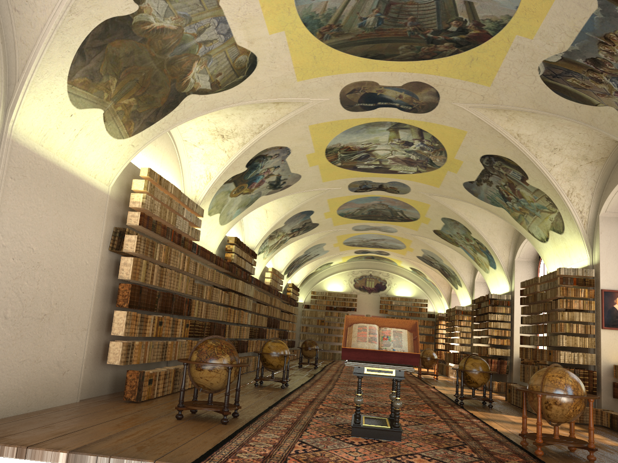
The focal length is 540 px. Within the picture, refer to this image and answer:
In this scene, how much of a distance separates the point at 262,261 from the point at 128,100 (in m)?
16.0

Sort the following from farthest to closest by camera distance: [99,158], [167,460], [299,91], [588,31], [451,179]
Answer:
[451,179]
[299,91]
[99,158]
[588,31]
[167,460]

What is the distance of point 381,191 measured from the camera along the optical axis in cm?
2144

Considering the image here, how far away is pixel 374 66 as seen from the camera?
11730 millimetres

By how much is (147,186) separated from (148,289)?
2.21 meters

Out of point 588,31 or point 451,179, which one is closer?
point 588,31

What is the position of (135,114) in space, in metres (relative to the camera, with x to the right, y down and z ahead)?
(-3.31, -2.44, 10.20)

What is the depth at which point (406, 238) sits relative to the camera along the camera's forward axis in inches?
1162

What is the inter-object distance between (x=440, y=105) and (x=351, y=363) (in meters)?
7.43

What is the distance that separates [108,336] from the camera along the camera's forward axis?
1129cm

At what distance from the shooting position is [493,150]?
1449 cm

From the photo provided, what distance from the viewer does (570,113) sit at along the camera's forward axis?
11.0 metres

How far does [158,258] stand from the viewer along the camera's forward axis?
1204 cm

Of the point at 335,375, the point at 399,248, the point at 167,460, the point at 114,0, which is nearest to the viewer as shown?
the point at 167,460

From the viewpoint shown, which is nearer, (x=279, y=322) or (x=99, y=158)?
(x=99, y=158)

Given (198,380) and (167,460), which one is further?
(198,380)

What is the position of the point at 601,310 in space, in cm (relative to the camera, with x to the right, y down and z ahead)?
(738, 172, 1351)

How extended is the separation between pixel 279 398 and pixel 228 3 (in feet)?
29.3

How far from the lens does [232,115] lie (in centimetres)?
1349

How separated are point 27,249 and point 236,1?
5.25 meters

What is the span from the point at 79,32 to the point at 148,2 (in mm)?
1133

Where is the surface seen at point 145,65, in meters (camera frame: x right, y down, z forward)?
(-2.86, -3.09, 9.34)

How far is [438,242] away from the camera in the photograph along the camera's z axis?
88.6ft
